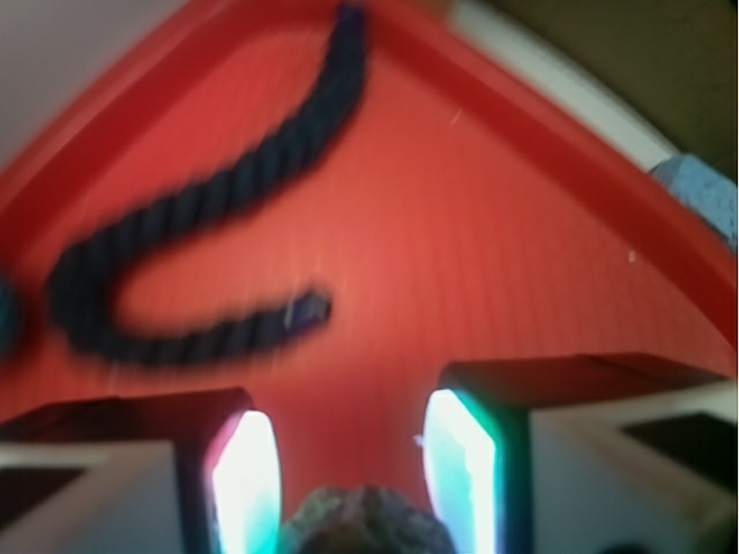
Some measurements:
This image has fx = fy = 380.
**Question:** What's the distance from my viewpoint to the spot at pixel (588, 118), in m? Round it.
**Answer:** ~0.16 meters

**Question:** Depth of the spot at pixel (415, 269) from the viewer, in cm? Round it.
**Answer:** ~14 centimeters

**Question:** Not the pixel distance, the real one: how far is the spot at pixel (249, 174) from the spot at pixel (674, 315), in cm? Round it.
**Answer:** ~17 centimeters

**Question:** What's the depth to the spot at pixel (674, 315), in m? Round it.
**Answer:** ~0.14 meters

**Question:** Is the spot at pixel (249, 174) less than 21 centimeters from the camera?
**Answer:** yes

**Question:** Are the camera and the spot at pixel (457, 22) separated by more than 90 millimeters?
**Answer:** yes

